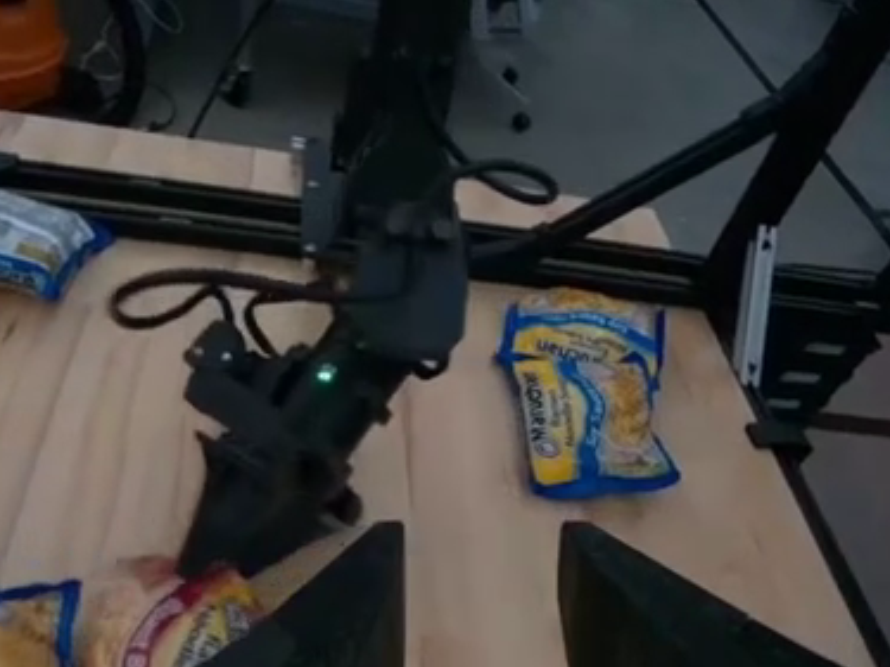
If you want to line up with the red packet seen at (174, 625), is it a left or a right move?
left
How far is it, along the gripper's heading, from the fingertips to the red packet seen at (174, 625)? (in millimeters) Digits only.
246
